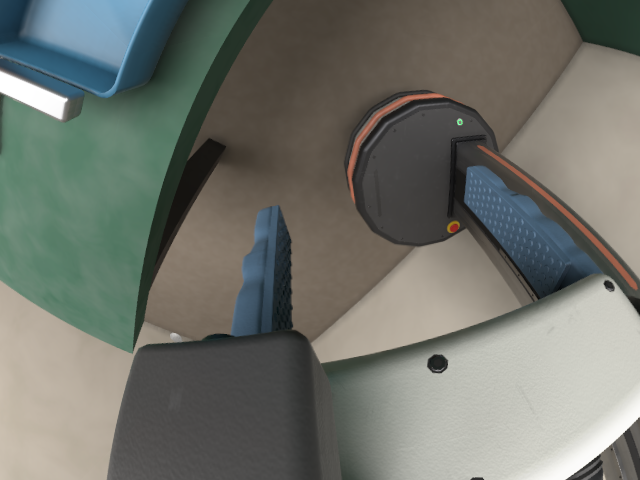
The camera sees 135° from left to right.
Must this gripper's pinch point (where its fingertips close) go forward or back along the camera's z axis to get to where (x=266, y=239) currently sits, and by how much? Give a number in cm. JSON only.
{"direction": "back", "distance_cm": 2.7}

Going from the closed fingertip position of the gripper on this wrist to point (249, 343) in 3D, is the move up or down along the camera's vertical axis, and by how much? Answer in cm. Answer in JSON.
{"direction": "down", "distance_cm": 2.3}

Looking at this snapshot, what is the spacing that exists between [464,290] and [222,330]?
4.351 feet

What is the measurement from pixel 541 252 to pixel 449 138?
0.70m

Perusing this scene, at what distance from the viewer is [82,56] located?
3.68 inches

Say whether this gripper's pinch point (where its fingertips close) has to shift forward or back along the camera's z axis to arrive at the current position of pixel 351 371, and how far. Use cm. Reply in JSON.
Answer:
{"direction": "back", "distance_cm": 8.6}

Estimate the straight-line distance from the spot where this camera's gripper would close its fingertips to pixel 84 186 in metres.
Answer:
0.17

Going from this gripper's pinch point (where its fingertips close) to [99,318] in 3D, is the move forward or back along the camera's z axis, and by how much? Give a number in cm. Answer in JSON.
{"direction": "forward", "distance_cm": 11.4}

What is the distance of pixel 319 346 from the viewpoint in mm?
1555

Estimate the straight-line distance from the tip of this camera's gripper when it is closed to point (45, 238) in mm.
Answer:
259

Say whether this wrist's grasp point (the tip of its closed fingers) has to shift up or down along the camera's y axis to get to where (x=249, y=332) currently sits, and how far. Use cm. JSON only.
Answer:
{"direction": "down", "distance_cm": 3.6}

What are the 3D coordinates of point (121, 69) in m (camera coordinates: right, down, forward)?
(-0.089, -0.076, 0.082)

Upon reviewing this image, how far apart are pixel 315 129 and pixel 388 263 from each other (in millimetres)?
716

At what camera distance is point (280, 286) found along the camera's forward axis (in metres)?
0.10

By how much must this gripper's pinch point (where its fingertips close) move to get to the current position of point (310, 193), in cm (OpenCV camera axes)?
(-1.9, -16.4, 86.9)

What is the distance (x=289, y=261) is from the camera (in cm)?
12.3

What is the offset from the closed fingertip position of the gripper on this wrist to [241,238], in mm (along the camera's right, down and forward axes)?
(-311, 3, 970)

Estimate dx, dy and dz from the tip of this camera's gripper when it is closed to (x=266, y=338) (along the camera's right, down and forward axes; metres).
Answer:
(0.009, 0.023, -0.100)

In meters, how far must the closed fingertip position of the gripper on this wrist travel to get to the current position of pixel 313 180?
0.86

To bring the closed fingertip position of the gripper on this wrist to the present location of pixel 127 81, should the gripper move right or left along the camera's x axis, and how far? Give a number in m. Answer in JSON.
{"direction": "left", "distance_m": 0.075}
